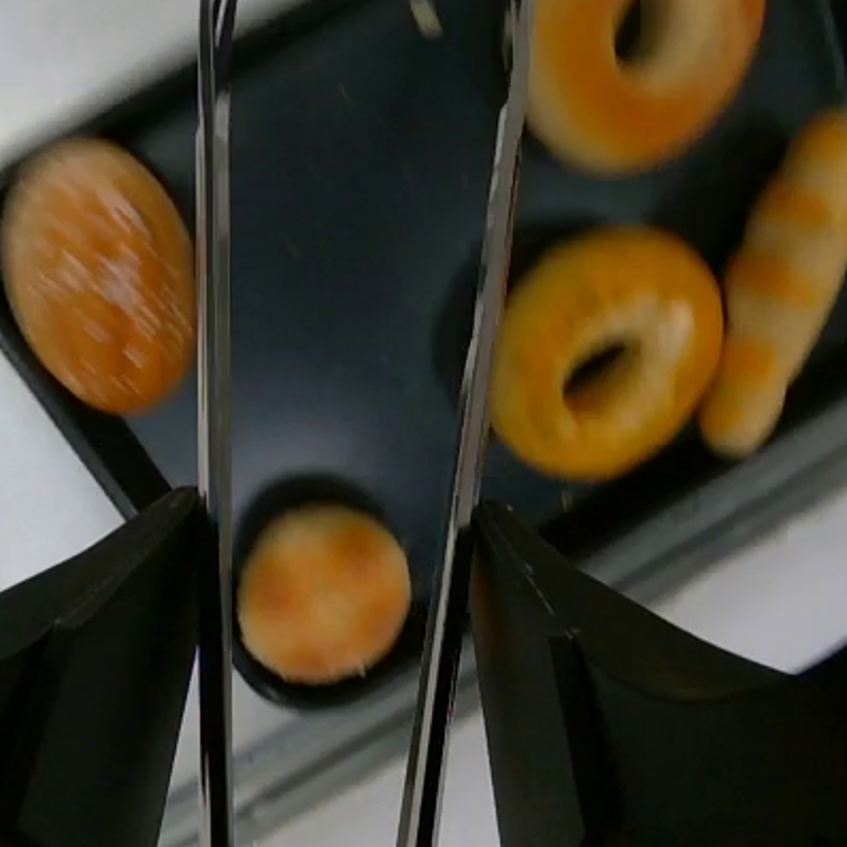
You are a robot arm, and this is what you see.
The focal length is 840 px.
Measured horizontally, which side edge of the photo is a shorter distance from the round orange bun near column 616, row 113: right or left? Right
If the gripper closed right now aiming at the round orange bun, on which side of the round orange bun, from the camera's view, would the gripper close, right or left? Left
